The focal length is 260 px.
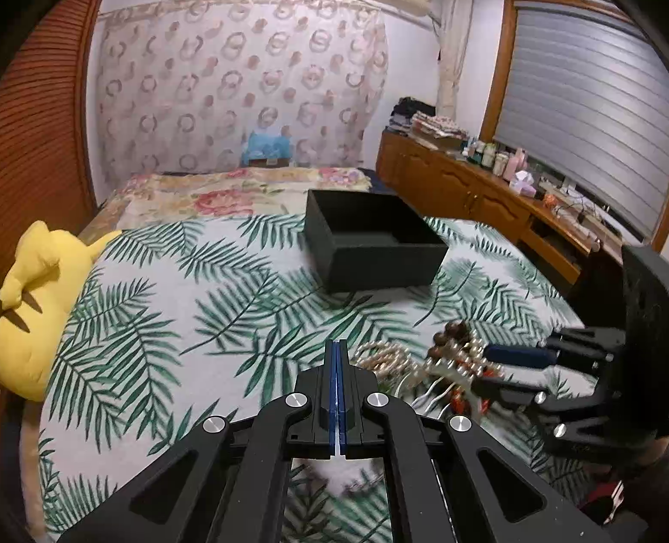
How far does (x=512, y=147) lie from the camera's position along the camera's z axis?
1.413m

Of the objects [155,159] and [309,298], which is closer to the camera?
[309,298]

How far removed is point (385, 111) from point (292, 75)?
2.828 ft

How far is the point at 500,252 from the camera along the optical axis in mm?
402

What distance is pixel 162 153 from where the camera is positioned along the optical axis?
155.1 cm

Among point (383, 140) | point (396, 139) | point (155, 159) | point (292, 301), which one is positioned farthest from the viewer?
point (383, 140)

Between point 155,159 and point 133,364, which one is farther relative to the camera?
point 155,159

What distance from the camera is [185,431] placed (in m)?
0.131

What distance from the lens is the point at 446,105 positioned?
1688 mm

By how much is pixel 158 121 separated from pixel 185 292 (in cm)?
199.1

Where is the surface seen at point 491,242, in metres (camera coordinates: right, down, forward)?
(0.291, -0.057, 0.426)

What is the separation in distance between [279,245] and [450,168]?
5.073ft

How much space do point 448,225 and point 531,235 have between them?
966 millimetres

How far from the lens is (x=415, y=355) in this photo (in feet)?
0.702

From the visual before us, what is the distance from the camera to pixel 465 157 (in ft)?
5.052

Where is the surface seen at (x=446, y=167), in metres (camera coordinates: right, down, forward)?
(0.720, -0.674, 1.497)

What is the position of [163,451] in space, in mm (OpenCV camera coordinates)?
(-112, 116, 114)

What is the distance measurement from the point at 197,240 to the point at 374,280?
21.6 cm

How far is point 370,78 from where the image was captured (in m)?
1.715

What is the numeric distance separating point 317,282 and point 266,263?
6.1cm

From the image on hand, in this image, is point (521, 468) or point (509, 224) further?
point (509, 224)

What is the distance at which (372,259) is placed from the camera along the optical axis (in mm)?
240

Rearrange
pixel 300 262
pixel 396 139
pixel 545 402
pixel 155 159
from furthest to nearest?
1. pixel 396 139
2. pixel 155 159
3. pixel 300 262
4. pixel 545 402
